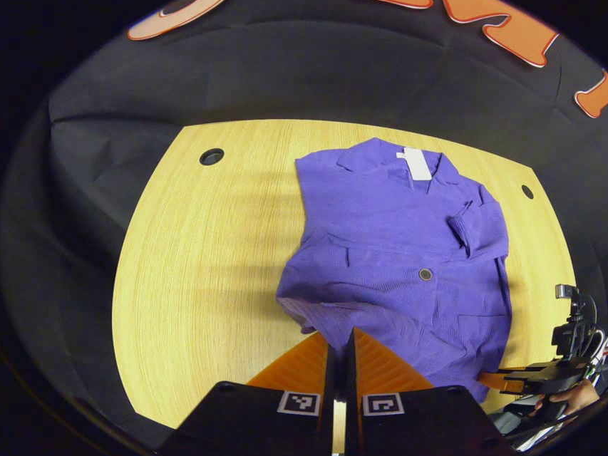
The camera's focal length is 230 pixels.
Comparing the white label at (416, 163) with the wooden table at (204, 266), the nearer to the camera is the wooden table.
The depth of the sleeve cuff at (463, 229) is 0.343 m.
The point at (414, 298) lies at roughly 0.314 m from the camera.
The sleeve cuff at (463, 229) lies at a distance from the point at (259, 395) of about 0.425 m.
Going straight from the wooden table at (204, 266) to the purple buttoned garment at (396, 259) covers 0.327 m.
The purple buttoned garment at (396, 259) appears at a camera distance of 0.347 m.
The white label at (416, 163) and the point at (503, 187) are 0.311 m apart.
